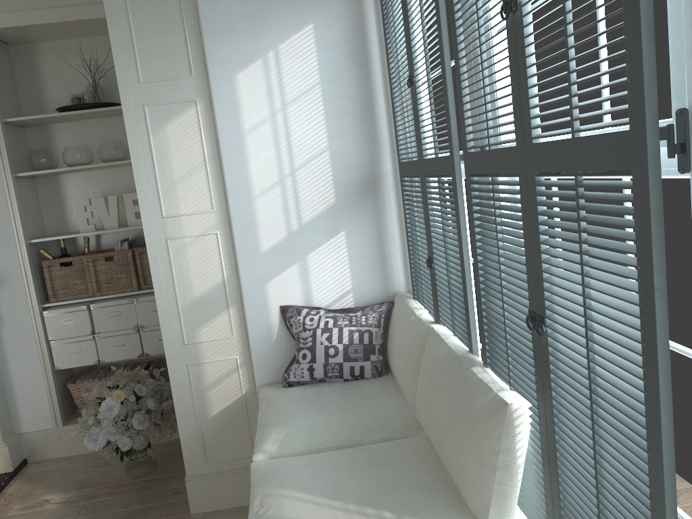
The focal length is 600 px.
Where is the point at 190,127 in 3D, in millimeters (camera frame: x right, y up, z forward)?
(-705, 600, 2724)

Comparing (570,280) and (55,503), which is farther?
(55,503)

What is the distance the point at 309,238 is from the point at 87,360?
6.11 feet

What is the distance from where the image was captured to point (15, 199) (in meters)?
3.59

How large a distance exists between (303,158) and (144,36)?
0.87 metres

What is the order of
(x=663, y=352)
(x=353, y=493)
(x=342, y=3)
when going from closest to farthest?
(x=663, y=352), (x=353, y=493), (x=342, y=3)

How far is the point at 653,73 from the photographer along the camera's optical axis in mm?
829

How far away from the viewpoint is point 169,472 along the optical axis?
11.2 feet

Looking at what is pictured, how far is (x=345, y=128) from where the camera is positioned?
276 centimetres

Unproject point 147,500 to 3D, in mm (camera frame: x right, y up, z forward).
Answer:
(-1041, -1265, 3146)

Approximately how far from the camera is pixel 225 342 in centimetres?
287

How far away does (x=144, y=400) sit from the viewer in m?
3.29

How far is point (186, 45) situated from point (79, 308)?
1.87 meters

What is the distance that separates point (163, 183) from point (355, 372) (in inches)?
48.3

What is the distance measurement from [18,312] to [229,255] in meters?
1.74

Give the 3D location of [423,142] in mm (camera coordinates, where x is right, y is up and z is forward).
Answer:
(278, 422, 2157)

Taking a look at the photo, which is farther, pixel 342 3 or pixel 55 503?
pixel 55 503

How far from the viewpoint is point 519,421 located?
1.45m

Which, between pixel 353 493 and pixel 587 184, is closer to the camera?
pixel 587 184

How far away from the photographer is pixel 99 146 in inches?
147

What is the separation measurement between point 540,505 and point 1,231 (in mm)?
3429

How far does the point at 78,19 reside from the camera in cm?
350

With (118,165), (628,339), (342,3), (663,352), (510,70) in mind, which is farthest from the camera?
(118,165)
